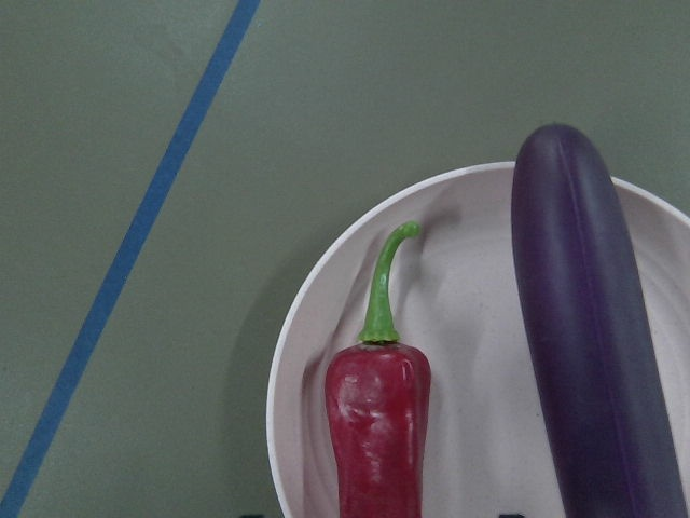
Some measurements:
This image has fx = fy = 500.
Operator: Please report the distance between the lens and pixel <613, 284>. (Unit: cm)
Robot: It's roughly 16.2 cm from the lens.
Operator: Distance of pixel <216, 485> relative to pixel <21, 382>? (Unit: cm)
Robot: That's roughly 10.7 cm.
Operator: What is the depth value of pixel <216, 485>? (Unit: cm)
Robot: It's 22.9 cm away.
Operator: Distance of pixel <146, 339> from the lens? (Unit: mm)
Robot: About 237 mm from the camera.
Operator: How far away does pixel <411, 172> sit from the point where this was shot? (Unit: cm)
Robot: It's about 23.3 cm away.
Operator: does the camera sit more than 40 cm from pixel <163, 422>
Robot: No.
